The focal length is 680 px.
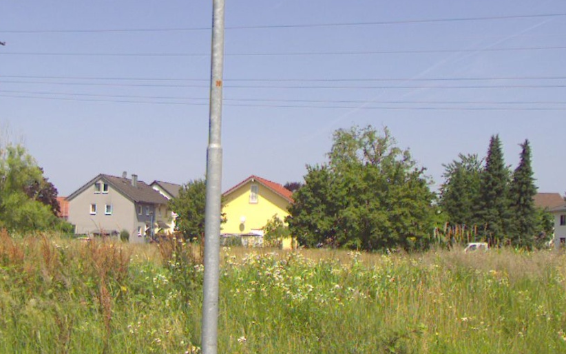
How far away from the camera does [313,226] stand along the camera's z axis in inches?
2613

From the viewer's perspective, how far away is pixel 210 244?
16.0 feet

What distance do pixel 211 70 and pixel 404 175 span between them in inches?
2482

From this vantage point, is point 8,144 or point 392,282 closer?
point 392,282

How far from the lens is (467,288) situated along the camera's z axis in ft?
29.6

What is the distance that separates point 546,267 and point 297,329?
5.60 metres

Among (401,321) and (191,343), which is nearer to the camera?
(191,343)

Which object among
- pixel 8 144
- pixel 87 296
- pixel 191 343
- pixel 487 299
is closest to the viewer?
pixel 191 343

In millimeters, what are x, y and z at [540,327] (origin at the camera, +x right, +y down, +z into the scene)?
(2875, 1664, 8271)

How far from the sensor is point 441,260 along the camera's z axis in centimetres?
879

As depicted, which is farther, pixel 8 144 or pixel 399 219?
pixel 399 219

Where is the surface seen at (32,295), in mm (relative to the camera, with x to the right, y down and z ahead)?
(-2046, 923, 5249)

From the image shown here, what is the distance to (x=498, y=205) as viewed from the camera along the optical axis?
263 feet

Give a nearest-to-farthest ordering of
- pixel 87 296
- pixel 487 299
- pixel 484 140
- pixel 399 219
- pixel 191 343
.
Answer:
pixel 191 343
pixel 87 296
pixel 487 299
pixel 399 219
pixel 484 140

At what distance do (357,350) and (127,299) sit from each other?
85.0 inches

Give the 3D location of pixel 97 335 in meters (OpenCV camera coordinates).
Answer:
(-1.55, 1.27, 5.46)

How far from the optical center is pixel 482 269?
9696mm

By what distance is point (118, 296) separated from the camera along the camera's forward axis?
6.95 meters

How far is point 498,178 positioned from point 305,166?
992 inches

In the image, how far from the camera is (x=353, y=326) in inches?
262

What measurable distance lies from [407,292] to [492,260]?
2420mm

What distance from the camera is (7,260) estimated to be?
615 centimetres

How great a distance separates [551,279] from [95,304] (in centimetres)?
703
